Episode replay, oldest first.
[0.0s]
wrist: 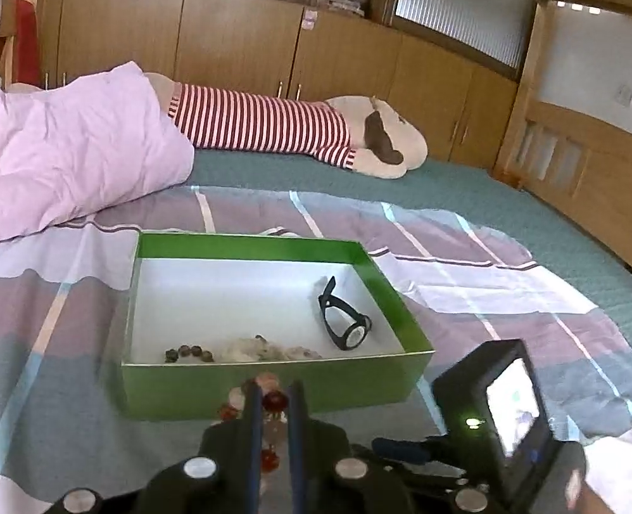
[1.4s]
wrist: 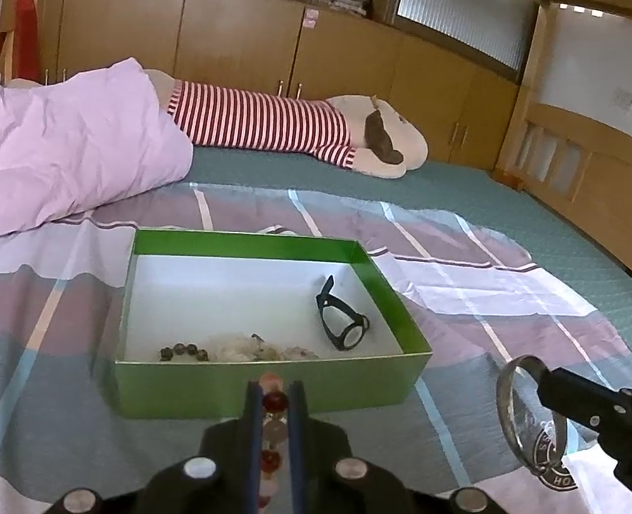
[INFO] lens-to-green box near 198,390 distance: 10.9 in
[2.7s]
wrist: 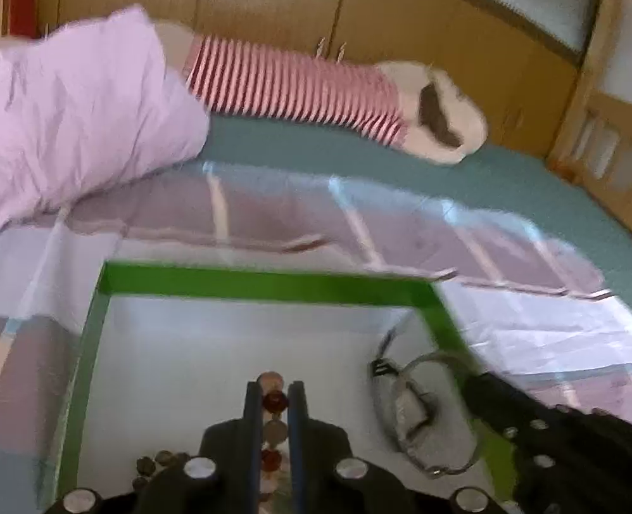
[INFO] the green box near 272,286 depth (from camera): 11.9 in
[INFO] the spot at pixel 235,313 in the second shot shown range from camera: 16.8 in
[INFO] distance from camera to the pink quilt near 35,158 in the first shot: 18.5 in
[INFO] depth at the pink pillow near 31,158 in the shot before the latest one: 18.1 in
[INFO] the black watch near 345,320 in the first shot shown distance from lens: 18.5 in
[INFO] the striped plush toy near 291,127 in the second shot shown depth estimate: 41.1 in
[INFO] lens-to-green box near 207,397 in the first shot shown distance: 11.4 in
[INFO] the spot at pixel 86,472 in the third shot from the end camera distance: 8.8 in
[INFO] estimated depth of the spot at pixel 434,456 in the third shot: 10.5 in
